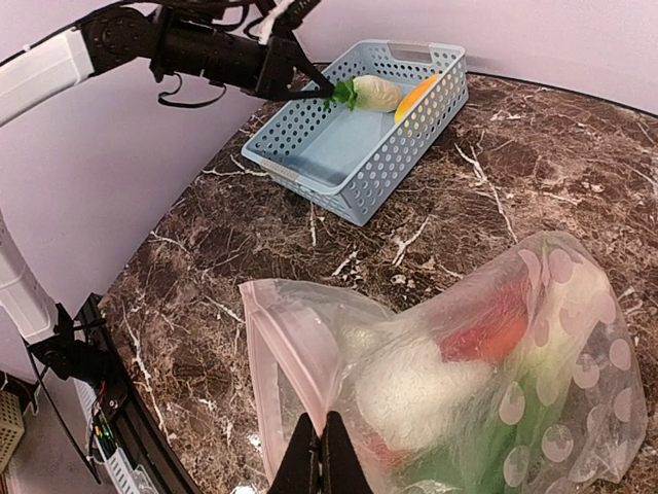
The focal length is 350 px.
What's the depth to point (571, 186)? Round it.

13 in.

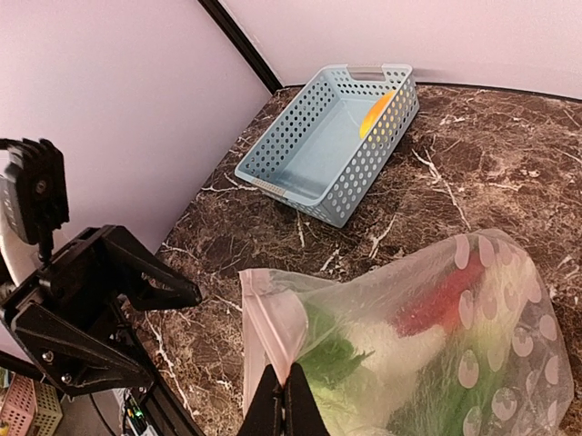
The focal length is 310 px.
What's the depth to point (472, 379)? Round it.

8 in.

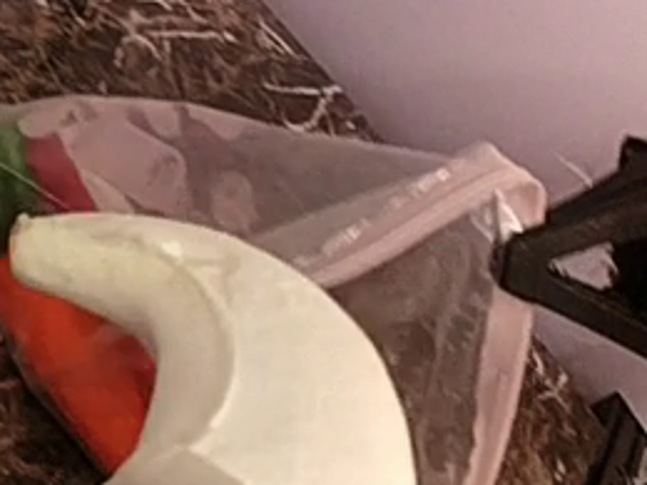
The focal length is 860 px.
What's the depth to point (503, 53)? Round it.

31 in.

